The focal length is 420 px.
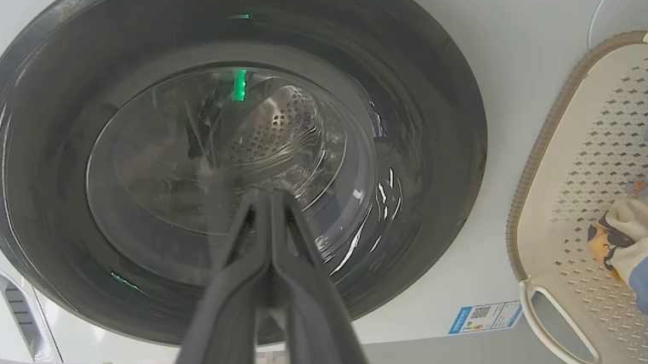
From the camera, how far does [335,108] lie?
0.422 meters

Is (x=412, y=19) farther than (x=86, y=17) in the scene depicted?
Yes

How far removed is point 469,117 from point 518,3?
10.9cm

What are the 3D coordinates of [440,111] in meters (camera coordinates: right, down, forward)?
(0.100, -0.062, 0.384)

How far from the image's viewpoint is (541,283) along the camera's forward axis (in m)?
0.514

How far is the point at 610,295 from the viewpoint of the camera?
49.8 cm

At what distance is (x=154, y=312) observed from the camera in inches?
19.13

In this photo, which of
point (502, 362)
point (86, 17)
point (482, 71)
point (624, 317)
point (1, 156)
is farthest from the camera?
point (502, 362)

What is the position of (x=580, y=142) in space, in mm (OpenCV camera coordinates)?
(267, -43, 482)

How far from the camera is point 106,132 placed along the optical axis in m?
0.355

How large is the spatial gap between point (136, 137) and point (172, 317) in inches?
9.36

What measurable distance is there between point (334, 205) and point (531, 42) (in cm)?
26.3

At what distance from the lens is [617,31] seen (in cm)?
43.0

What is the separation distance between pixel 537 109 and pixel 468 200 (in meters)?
0.118

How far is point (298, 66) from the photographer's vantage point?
35.3 cm

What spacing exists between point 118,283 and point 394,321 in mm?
385

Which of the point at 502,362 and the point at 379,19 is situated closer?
the point at 379,19

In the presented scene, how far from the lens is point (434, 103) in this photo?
379mm

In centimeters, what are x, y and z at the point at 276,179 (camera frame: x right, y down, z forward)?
(-5.7, -0.4, 49.2)

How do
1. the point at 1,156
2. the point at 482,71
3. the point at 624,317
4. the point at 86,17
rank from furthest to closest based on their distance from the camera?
the point at 624,317
the point at 482,71
the point at 1,156
the point at 86,17

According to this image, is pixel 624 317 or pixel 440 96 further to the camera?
pixel 624 317

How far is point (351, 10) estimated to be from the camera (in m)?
0.310

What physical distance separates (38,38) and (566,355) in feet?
1.776
